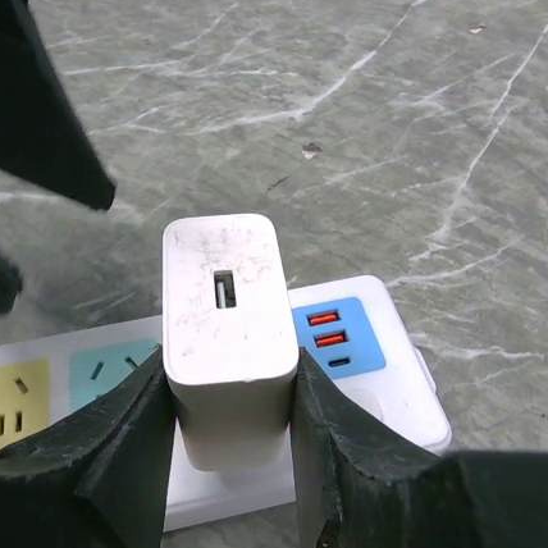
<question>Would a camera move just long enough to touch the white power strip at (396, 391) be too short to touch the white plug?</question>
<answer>No</answer>
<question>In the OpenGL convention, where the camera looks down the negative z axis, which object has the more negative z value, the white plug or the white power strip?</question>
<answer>The white power strip</answer>
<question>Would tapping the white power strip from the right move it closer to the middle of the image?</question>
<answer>Yes</answer>
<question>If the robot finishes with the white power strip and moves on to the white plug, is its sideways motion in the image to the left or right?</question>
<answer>Left</answer>
